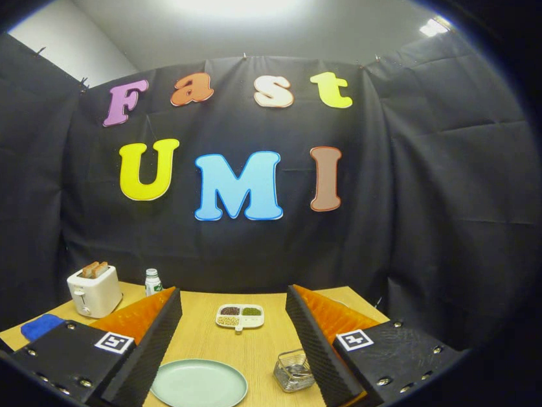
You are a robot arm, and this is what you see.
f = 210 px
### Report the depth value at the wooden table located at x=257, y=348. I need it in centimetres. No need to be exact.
It's about 44 cm away.

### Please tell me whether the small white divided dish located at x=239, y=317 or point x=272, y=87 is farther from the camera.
Point x=272, y=87, it's more distant.

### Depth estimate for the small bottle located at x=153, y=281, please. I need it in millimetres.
Close to 558 mm.

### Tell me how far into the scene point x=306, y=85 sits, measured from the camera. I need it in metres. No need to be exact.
Its depth is about 0.95 m.

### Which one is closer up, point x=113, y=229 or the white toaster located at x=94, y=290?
The white toaster located at x=94, y=290, it seems.

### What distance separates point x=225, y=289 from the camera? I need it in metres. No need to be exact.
I'd estimate 0.85 m.

